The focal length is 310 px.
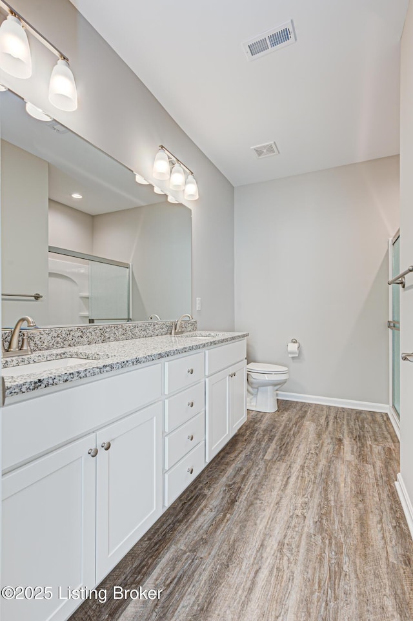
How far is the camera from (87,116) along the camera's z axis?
161 centimetres

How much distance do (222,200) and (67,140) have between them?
202 centimetres

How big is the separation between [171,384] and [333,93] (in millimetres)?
2232

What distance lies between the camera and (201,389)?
170cm

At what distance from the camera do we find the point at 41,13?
1.37 meters

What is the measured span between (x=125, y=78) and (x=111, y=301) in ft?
4.49

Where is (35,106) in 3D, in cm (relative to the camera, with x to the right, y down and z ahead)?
(-75, -89, 134)

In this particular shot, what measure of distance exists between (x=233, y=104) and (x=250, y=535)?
2656 mm

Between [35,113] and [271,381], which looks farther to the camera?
[271,381]

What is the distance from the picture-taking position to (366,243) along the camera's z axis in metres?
2.98

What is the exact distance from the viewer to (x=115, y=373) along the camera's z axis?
1.10m

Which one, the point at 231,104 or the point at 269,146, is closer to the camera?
the point at 231,104

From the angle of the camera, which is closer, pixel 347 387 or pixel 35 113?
pixel 35 113

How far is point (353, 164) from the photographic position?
304cm

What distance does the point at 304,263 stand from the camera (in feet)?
10.7

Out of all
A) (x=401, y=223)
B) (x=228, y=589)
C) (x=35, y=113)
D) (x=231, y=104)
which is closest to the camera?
(x=228, y=589)

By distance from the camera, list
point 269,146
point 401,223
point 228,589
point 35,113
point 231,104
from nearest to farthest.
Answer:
point 228,589 → point 35,113 → point 401,223 → point 231,104 → point 269,146

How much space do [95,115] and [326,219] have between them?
2.36 meters

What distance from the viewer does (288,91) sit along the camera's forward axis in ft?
6.95

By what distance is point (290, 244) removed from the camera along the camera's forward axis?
3.33 m

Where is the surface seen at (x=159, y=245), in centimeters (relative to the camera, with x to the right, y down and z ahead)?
(-34, -46, 221)

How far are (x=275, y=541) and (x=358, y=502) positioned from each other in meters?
0.56

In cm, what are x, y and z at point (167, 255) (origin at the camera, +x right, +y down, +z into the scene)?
(-29, -41, 231)
